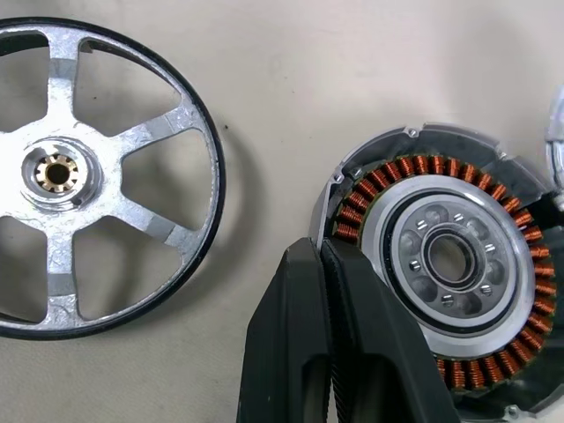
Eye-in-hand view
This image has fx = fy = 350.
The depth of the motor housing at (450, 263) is 113 mm.
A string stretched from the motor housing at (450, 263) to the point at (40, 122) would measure 129 mm.
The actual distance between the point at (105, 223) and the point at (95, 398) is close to 50 mm.
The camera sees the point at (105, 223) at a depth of 109 mm.
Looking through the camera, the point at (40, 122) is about 93 mm away.
